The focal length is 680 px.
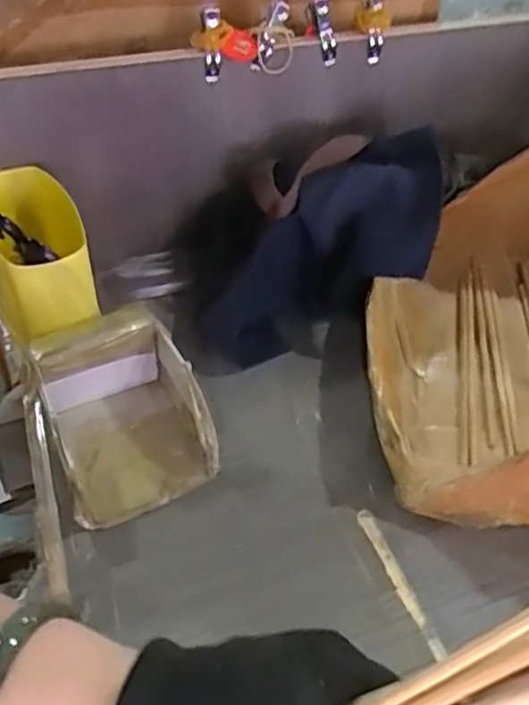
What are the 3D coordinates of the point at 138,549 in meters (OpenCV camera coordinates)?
(-0.083, 0.130, 0.453)

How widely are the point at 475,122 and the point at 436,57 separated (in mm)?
81

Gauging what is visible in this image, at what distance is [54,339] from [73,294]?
0.038 metres

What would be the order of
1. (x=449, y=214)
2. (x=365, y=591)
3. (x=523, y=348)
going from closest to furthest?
1. (x=365, y=591)
2. (x=523, y=348)
3. (x=449, y=214)

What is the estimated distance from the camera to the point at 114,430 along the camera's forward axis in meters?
0.517

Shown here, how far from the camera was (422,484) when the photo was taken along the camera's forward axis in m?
0.461

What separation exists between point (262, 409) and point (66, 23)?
37.1 cm

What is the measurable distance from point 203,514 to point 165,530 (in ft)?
0.090

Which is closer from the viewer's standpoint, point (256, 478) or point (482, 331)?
point (256, 478)

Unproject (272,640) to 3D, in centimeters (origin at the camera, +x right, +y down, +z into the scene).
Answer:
(0.3, 11.8, 28.2)

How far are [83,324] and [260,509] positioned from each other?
193 mm

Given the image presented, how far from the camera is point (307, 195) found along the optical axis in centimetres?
58.6

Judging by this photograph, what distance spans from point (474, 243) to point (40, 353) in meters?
0.419

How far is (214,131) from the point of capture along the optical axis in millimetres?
677

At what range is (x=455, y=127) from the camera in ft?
2.264

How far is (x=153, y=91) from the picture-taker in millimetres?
601

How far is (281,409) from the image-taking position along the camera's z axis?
0.534 metres

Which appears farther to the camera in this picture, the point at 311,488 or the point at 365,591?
the point at 311,488

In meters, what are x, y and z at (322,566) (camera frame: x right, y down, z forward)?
(0.037, 0.139, 0.445)

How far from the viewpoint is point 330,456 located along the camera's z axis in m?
0.506

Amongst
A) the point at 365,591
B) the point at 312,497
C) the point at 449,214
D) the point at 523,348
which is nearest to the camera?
the point at 365,591

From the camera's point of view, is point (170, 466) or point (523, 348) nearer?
point (170, 466)

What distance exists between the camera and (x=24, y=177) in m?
0.548
